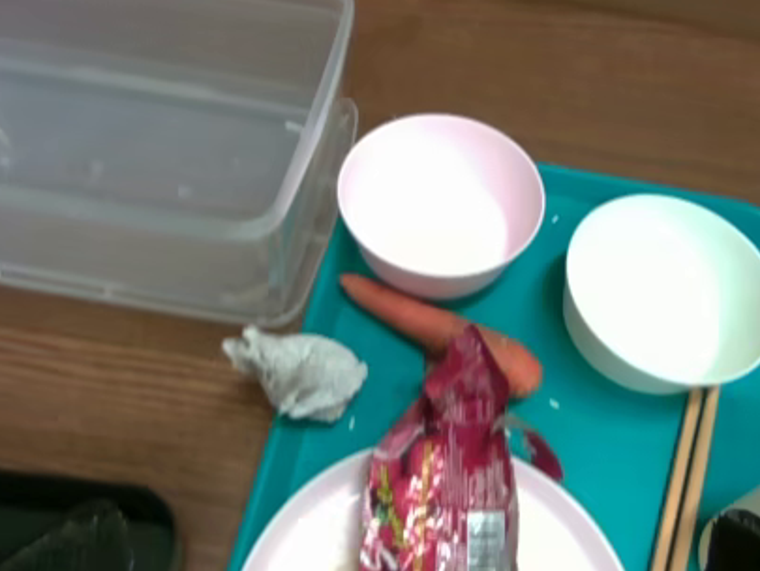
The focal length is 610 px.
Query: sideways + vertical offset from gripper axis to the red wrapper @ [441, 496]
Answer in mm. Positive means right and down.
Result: (10, 124)
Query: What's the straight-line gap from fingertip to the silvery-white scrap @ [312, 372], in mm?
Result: 208
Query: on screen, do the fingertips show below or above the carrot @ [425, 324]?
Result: below
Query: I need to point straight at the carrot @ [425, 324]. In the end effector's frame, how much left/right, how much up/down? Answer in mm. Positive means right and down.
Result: (3, 80)
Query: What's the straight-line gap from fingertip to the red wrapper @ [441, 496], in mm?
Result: 190
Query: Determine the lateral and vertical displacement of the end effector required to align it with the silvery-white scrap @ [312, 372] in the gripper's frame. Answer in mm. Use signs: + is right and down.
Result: (-52, 82)
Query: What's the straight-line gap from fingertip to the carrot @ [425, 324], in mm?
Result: 245
